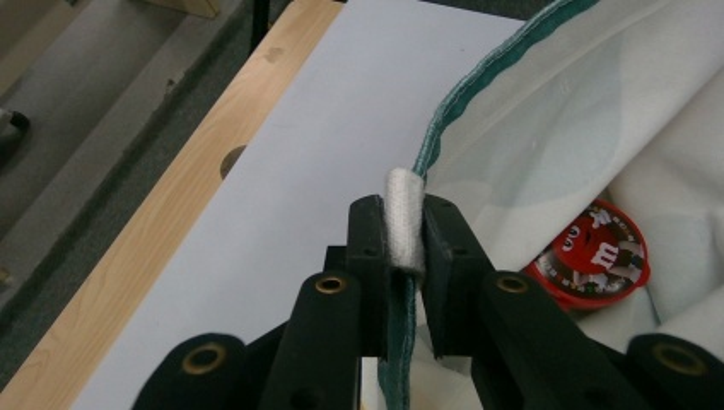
Measured from the camera, the farther of the tin seen at (595, 255) and the spot at (362, 251) is the tin seen at (595, 255).
From the lens, the spot at (678, 359) is about 0.057 metres away.
Comparing how far the spot at (542, 260) and the spot at (461, 333) are from the camera, the nearer is the spot at (461, 333).
In camera coordinates, the spot at (280, 233) has a depth of 0.337 metres.
Going straight from the tin seen at (595, 255) to the spot at (280, 233) covers 0.242 metres.
Relative to the camera, the spot at (149, 111) sits at a depth of 1.329 metres.
The direct distance between the spot at (296, 320) and the spot at (149, 111) works out to 1.517 metres.
